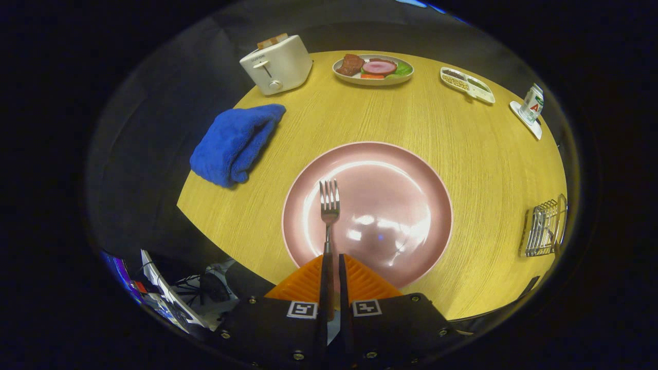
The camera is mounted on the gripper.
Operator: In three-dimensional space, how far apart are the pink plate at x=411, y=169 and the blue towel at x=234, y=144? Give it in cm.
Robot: about 27 cm
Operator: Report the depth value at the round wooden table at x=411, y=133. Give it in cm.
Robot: about 24 cm
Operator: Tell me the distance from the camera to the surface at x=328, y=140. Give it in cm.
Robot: about 27 cm
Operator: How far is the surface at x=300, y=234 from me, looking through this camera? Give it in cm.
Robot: about 21 cm
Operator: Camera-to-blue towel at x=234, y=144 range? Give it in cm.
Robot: about 23 cm
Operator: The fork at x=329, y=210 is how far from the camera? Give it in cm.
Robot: about 22 cm
